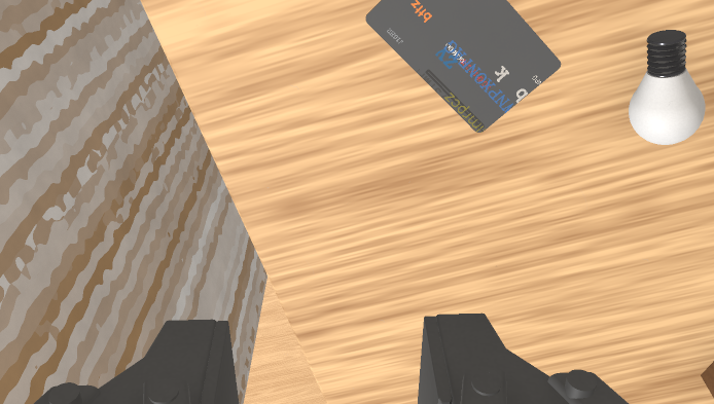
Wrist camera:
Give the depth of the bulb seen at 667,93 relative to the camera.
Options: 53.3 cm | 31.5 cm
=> 31.5 cm
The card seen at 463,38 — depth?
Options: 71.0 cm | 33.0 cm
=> 33.0 cm
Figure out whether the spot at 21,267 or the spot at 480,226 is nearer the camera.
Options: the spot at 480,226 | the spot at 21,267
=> the spot at 480,226
